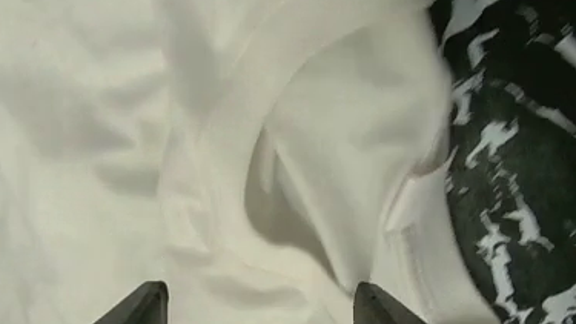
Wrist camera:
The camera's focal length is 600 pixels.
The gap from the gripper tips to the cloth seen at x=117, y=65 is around 174 mm.
